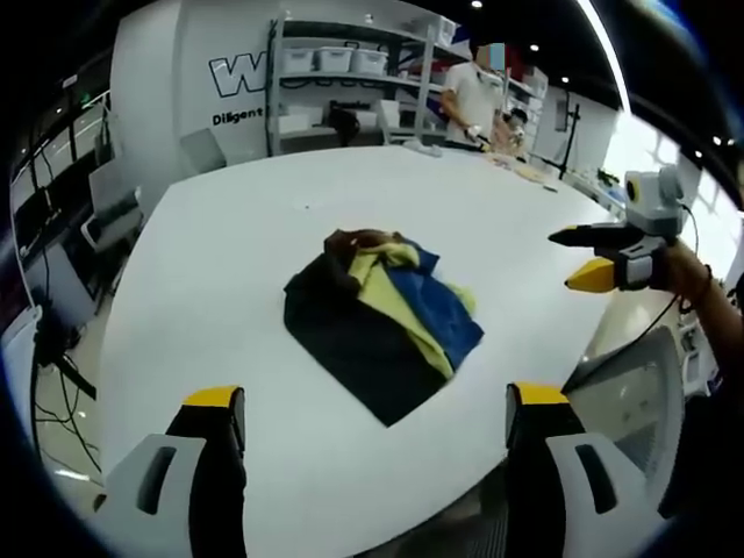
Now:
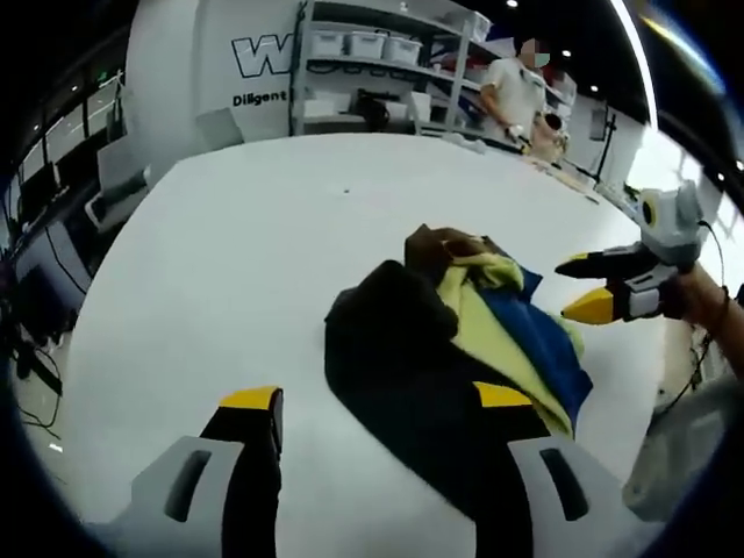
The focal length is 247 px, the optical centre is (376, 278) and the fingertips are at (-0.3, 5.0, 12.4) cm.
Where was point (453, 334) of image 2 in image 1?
[356, 295]
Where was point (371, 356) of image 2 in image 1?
[311, 311]
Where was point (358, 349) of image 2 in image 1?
[303, 307]
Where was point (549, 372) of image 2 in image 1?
[427, 318]
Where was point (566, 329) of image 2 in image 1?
[457, 292]
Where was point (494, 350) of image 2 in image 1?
[389, 305]
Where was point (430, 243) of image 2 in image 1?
[342, 240]
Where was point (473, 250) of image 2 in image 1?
[377, 242]
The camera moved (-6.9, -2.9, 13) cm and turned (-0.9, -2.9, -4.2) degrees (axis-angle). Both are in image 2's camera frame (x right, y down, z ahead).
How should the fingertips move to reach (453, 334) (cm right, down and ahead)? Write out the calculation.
Match in image 1: (356, 295)
Lens distortion: small
Without the rotation = (356, 295) rotated by (0.9, 2.9, 4.2) degrees = (368, 290)
Disparity in x = 368 − 453 = -85 px
Pixels from centre = 368 − 376 = -8 px
Depth = (focal length × move right − pixels from centre × move ahead) ÷ disparity = (247 × (-6.9) − (-8) × 13) ÷ (-85) = (-1704.3 − (-104)) ÷ (-85) = -1600.3 ÷ (-85) = 18.8 cm
Right of the camera ≈ 6.2 cm
Down from the camera ≈ 4.5 cm
From the fingertips = (right, down, depth) − fingertips = (6.2, 4.5, 18.8) − (-0.3, 5.0, 12.4) = (6.5, -0.5, 6.4) cm
Is that point where the fingertips would close? no
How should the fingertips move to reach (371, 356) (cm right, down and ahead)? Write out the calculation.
Match in image 1: (311, 311)
Lens distortion: small
Without the rotation = (311, 311) rotated by (0.9, 2.9, 4.2) degrees = (322, 302)
Disparity in y = 302 − 356 = -54 px
Pixels from centre = 302 − 278 = 24 px
Depth = (focal length × move down − pixels from centre × move ahead) ÷ disparity = (247 × (-2.9) − 24 × 13) ÷ (-54) = (-716.3 − 312) ÷ (-54) = -1028.3 ÷ (-54) = 19.0 cm
Right of the camera ≈ -0.4 cm
Down from the camera ≈ 6.2 cm
From the fingertips = (right, down, depth) − fingertips = (-0.4, 6.2, 19.0) − (-0.3, 5.0, 12.4) = (-0.1, 1.2, 6.6) cm
Is that point where the fingertips would close? no
